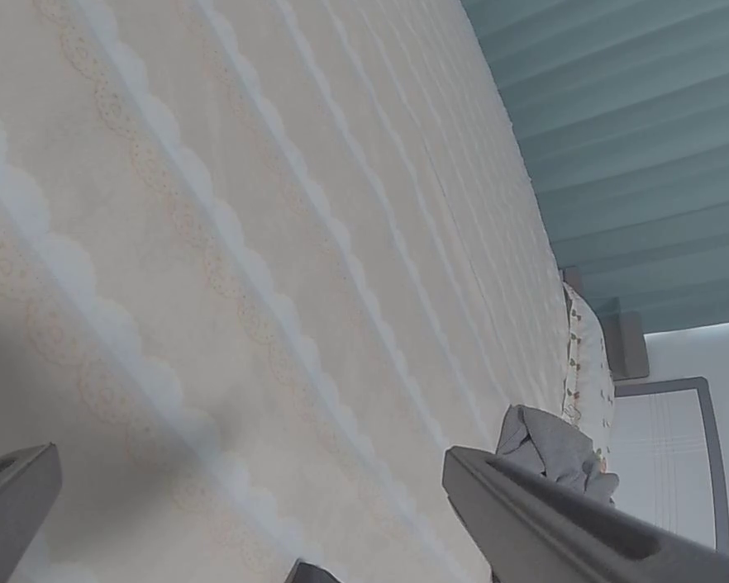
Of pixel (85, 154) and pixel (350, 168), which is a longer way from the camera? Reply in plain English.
It would be pixel (350, 168).
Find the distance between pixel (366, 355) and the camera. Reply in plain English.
Estimated at 289mm.
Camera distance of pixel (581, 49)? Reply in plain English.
Roughly 1207mm from the viewpoint.
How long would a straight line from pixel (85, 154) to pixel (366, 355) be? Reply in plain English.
approx 210mm
